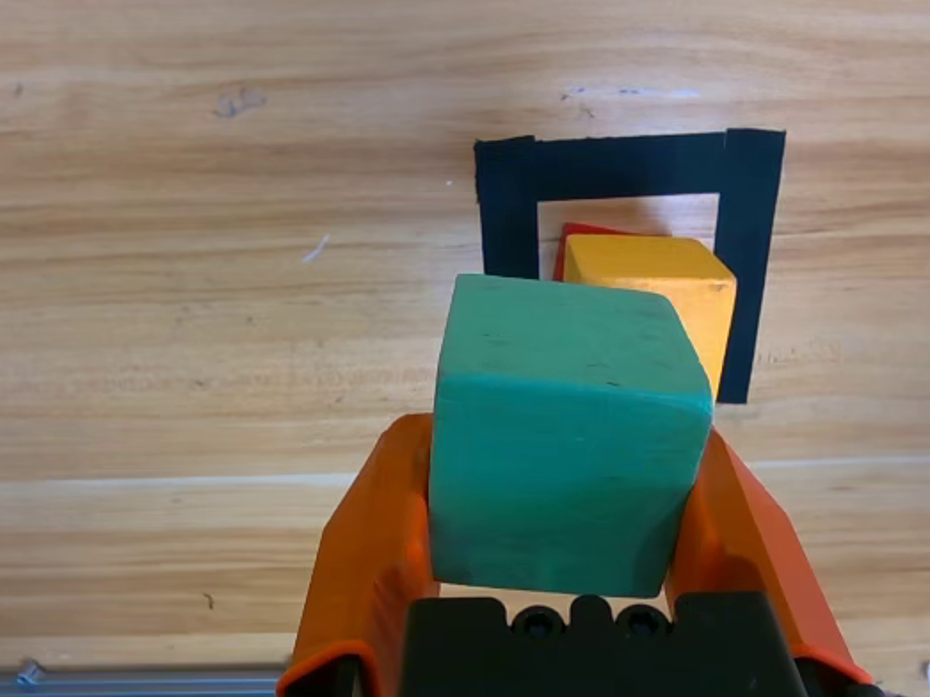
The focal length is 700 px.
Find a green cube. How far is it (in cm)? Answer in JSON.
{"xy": [564, 438], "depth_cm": 10.7}
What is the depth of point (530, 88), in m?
0.22
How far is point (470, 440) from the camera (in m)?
0.11
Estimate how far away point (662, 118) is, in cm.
22.8
